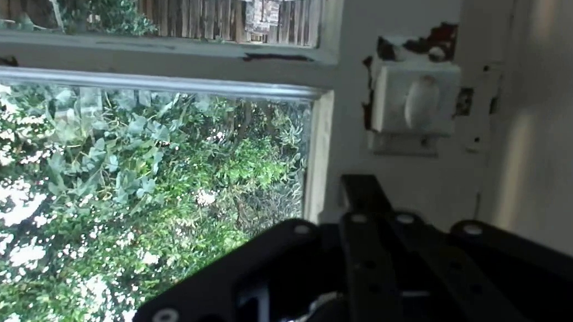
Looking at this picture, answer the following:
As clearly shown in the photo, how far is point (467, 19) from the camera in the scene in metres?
0.20

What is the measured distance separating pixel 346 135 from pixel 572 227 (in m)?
0.11

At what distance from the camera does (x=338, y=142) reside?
0.545ft

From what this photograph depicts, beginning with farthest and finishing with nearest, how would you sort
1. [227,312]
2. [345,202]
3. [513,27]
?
1. [513,27]
2. [345,202]
3. [227,312]

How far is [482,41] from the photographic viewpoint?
20.3 cm

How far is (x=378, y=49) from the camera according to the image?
16.1 cm

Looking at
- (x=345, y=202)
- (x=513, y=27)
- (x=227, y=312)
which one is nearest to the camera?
(x=227, y=312)

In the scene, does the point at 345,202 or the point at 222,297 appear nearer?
the point at 222,297

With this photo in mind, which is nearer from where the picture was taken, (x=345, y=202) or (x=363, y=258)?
(x=363, y=258)

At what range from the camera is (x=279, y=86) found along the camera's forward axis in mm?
166

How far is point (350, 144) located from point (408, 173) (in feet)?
0.10

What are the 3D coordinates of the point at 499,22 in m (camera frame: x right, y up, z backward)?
(0.106, 0.069, -0.201)

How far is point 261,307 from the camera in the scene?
10.6cm

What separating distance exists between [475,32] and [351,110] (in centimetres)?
8.8

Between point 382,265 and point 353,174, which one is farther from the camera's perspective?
point 353,174

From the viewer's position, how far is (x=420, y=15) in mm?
161

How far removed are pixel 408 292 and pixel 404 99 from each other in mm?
79

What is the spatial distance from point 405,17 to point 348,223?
0.291 feet

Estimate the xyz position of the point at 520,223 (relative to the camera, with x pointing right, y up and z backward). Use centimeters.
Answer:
(11.3, -3.0, -19.7)

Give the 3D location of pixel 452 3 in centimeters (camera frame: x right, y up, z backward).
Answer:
(6.7, 6.3, -16.2)

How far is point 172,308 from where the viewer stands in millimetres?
88

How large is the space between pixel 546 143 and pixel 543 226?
0.04 metres

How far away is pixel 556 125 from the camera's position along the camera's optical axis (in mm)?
181
